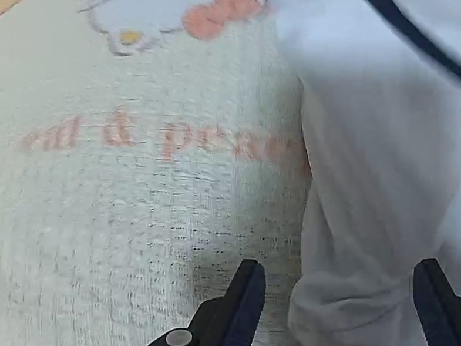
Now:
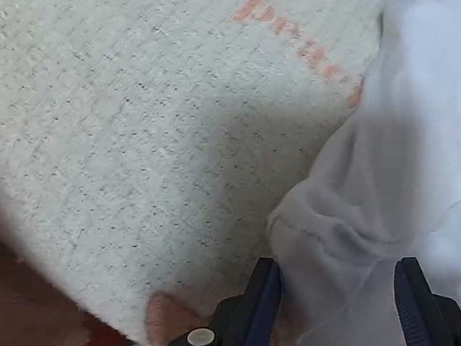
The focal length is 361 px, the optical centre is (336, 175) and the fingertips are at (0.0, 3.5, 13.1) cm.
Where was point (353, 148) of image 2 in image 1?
[326, 220]
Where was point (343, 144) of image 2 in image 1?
[317, 218]
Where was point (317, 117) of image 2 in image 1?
[284, 201]
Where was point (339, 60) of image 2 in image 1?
[272, 129]
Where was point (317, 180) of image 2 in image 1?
[310, 271]
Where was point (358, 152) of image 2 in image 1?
[331, 221]
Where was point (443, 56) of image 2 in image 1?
[364, 62]
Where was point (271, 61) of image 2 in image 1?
[216, 179]
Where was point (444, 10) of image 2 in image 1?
[337, 15]
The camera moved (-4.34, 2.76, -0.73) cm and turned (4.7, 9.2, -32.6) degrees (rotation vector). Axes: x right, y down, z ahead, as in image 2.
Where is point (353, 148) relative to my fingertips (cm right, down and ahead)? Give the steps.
Same point in image 1: (326, 220)
Lens distortion: small
Without the rotation = (326, 220) rotated by (-4.7, -9.2, 32.6) degrees = (238, 221)
Disparity in x = 238 - 353 = -115 px
Pixels from centre = 238 - 336 = -98 px
Depth = (focal length * move right - pixels from centre * move ahead) / disparity = (361 * (-4.34) - (-98) * (-0.73)) / (-115) = (-1566.74 - 71.54) / (-115) = -1638.28 / (-115) = 14.2 cm
Right of the camera = (x - centre x) * depth / focal length = (353 - 336) * 14.2 / 361 = 0.7 cm
Down from the camera = (y - centre y) * depth / focal length = (148 - 175) * 14.2 / 361 = -1.1 cm
From the fingertips = (right, down, depth) - fingertips = (0.7, -1.1, 14.2) - (0.0, 3.5, 13.1) = (0.7, -4.6, 1.1) cm
Between the fingers? no
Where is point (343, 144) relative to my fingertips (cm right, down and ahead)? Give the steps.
Same point in image 1: (317, 218)
Lens distortion: small
Without the rotation = (317, 218) rotated by (-4.7, -9.2, 32.6) degrees = (231, 214)
Disparity in x = 231 - 343 = -112 px
Pixels from centre = 231 - 336 = -105 px
Depth = (focal length * move right - pixels from centre * move ahead) / disparity = (361 * (-4.34) - (-105) * (-0.73)) / (-112) = (-1566.74 - 76.65) / (-112) = -1643.39 / (-112) = 14.7 cm
Right of the camera = (x - centre x) * depth / focal length = (343 - 336) * 14.7 / 361 = 0.3 cm
Down from the camera = (y - centre y) * depth / focal length = (144 - 175) * 14.7 / 361 = -1.3 cm
From the fingertips = (right, down, depth) - fingertips = (0.3, -1.3, 14.7) - (0.0, 3.5, 13.1) = (0.3, -4.8, 1.6) cm
Between the fingers? no
